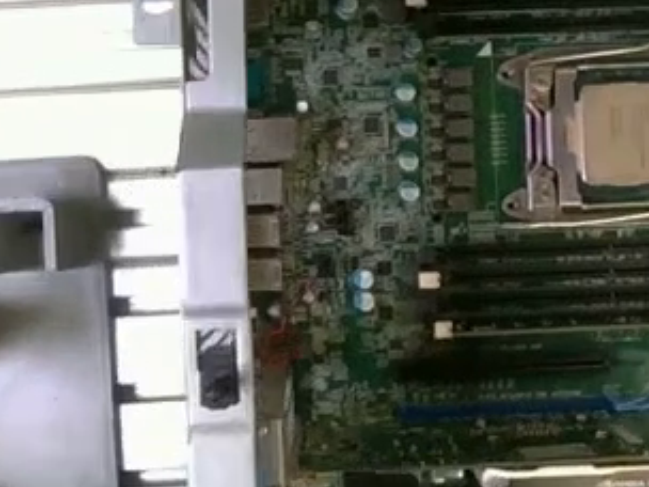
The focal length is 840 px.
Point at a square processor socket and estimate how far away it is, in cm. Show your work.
Pixel: (622, 122)
Edge pixels: (617, 50), (620, 223)
Size in the image = √((620 - 617)² + (223 - 50)²) = 173 px
True size ≈ 7.3 cm
Distance = focal length × true size / size in the image = 840 × 7.3 / 173 = 35.4 cm
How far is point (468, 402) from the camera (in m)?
0.359
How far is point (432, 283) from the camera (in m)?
0.341
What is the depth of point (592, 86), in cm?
35.2
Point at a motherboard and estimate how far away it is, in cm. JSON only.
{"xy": [598, 193], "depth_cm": 35.5}
